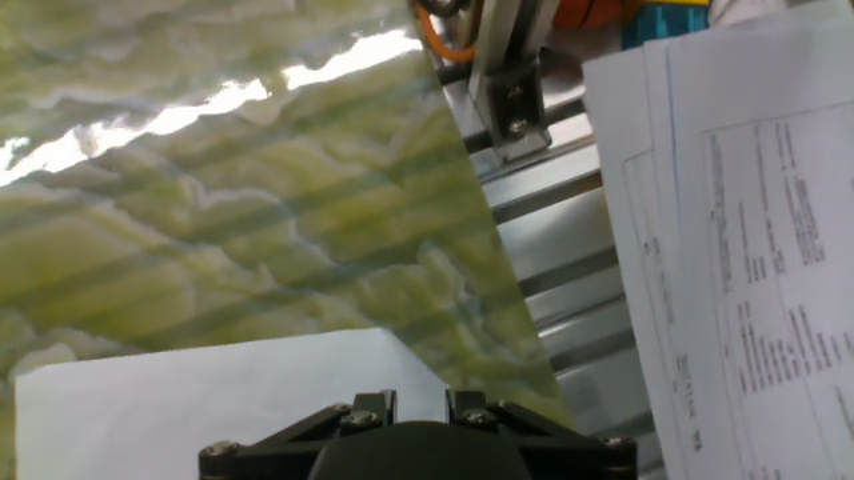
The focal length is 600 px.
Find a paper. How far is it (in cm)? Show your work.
Location: (123, 415)
Opposite edges: (18, 434), (443, 384)
Size in pixels = √((443 - 18)² + (434 - 384)²) = 428 px
Actual size ≈ 19.7 cm
Distance from the camera = focal length · actual size / size in pixels = 600 · 19.7 / 428 = 27.6 cm
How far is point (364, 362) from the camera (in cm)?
28.9
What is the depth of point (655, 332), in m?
0.258
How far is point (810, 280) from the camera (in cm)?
30.1
